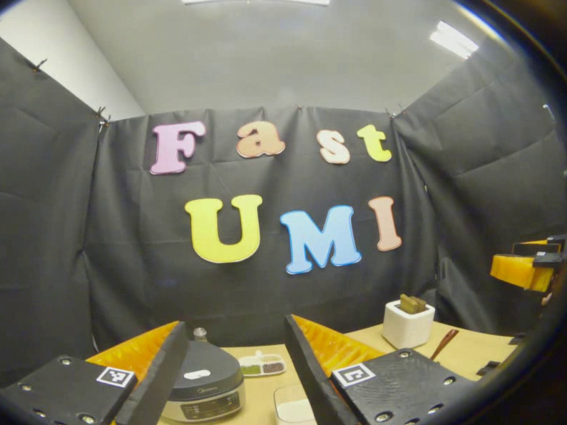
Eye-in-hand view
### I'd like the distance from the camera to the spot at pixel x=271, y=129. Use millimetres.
Roughly 1243 millimetres.

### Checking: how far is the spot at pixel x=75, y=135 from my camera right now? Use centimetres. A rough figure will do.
Around 75 centimetres.

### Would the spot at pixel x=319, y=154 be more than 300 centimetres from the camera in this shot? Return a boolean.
false

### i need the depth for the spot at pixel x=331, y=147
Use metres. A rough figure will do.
About 1.28 metres.

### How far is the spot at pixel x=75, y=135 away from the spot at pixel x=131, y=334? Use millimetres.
Straight line: 1207 millimetres.

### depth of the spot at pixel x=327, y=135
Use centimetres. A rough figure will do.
About 131 centimetres from the camera.

